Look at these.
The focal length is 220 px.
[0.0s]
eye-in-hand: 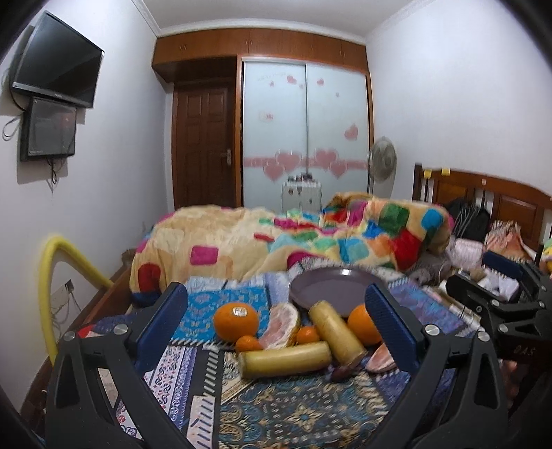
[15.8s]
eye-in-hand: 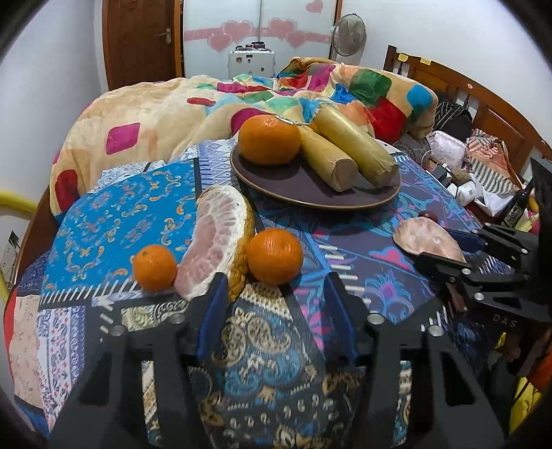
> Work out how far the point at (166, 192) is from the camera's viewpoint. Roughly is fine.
About 209 mm
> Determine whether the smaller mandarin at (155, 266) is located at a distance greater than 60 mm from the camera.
Yes
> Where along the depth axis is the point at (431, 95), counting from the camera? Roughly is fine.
About 450 mm
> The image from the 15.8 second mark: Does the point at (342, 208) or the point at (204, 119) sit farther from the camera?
The point at (204, 119)
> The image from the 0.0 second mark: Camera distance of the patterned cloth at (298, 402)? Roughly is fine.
About 172 mm
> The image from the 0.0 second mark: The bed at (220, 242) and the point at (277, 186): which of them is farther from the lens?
The point at (277, 186)
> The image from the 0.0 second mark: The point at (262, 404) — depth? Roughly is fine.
About 171 mm
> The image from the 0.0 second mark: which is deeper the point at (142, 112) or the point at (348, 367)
The point at (142, 112)
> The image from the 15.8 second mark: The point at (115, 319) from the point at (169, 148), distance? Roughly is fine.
About 369 mm
